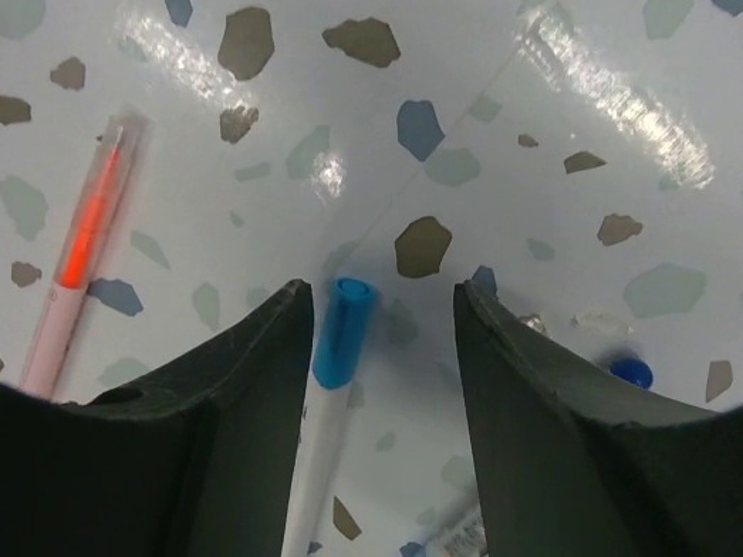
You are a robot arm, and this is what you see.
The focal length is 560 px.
Query: Viewing this image upside down (turned, not mirrored), which side of the blue-and-white pen at [341, 336] is the pink pen at [111, 165] on, right or left?
[a] left
[b] right
Result: [b]
Query: If the robot grabbed the blue-and-white pen at [341, 336] when it meant to grab the pink pen at [111, 165], did it err to the right or left?
[a] left
[b] right
Result: [b]
Query: Reading the picture as a north-up map, is the pink pen at [111, 165] further north than the blue-and-white pen at [341, 336]?
[a] no
[b] yes
Result: [b]
